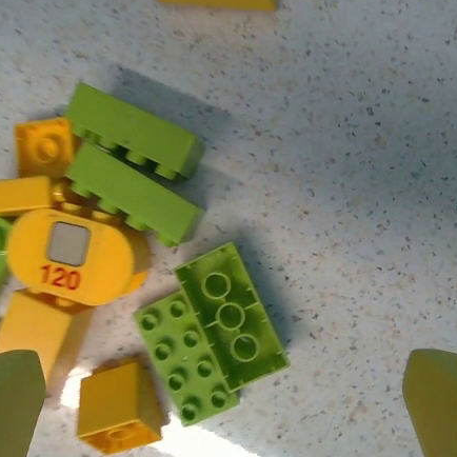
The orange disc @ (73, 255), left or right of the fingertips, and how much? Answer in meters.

left: 0.068 meters

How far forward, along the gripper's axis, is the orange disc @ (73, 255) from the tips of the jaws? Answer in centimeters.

9.5 centimeters

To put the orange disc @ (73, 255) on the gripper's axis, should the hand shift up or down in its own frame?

down

